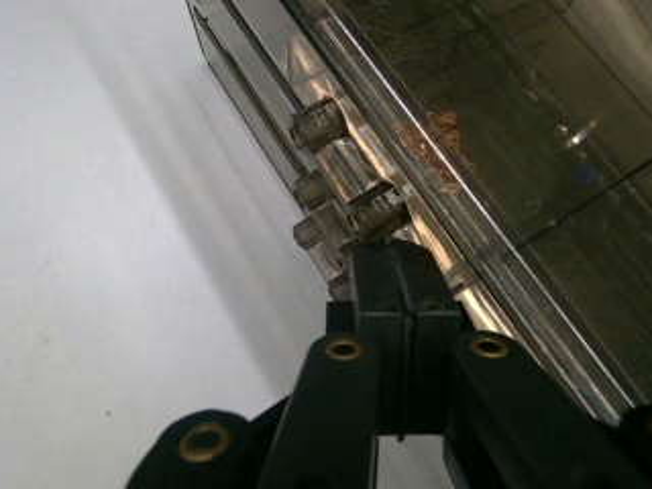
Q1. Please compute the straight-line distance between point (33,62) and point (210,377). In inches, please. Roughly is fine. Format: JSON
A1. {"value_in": 6}

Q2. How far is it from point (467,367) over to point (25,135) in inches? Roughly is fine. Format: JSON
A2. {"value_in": 8}

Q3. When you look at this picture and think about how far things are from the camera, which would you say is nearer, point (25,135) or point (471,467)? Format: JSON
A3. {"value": "point (471,467)"}

